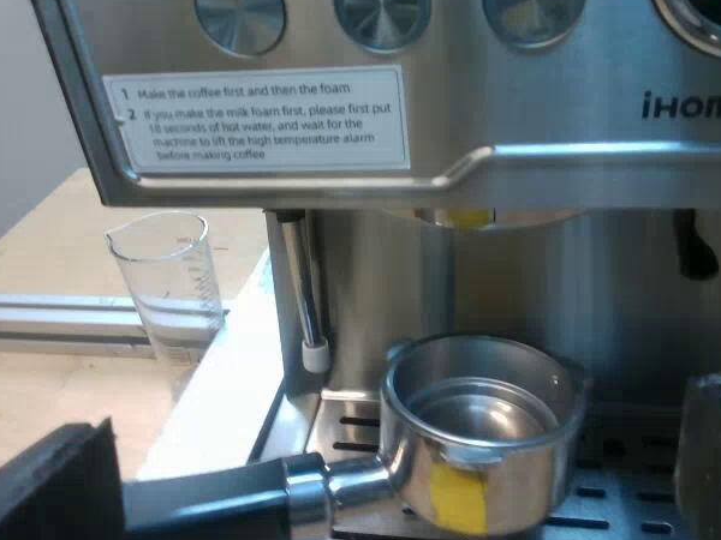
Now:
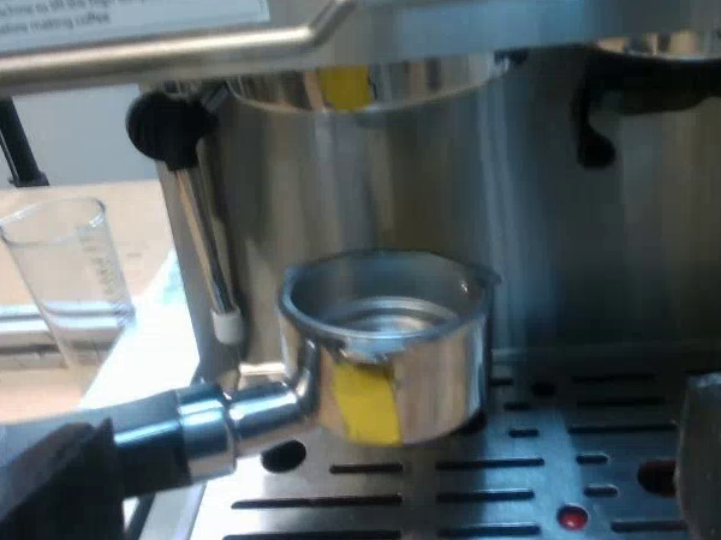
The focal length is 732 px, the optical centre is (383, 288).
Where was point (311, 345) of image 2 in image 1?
[414, 442]
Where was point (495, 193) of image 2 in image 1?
[585, 262]
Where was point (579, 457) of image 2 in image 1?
[644, 525]
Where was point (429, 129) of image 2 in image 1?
hidden
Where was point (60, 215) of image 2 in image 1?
[162, 225]
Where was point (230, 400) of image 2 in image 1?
[329, 472]
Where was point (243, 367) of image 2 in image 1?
[324, 392]
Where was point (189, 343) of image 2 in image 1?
[274, 358]
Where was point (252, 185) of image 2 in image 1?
[352, 235]
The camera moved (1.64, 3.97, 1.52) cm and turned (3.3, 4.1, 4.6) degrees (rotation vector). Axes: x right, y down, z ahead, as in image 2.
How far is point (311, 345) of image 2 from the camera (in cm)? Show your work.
Same point in image 1: (414, 442)
Lens distortion: small
With the camera's turn undone = (414, 442) rotated by (-3.3, -4.1, -4.6) degrees = (376, 485)
Parallax in y = 485 - 345 = 140 px
Pixels from centre = 485 - 288 = 197 px
Depth = (focal length * move down - pixels from centre * move ahead) / parallax = (732 * 3.97 - 197 * 1.52) / 140 = (2906.04 - 299.44) / 140 = 2606.6 / 140 = 18.6 cm
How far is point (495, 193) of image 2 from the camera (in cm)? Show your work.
Same point in image 1: (585, 262)
Lens distortion: small
With the camera's turn undone = (585, 262) rotated by (-3.3, -4.1, -4.6) degrees = (529, 290)
Parallax in y = 290 - 193 = 97 px
Pixels from centre = 290 - 288 = 2 px
Depth = (focal length * move down - pixels from centre * move ahead) / parallax = (732 * 3.97 - 2 * 1.52) / 97 = (2906.04 - 3.04) / 97 = 2903 / 97 = 29.9 cm
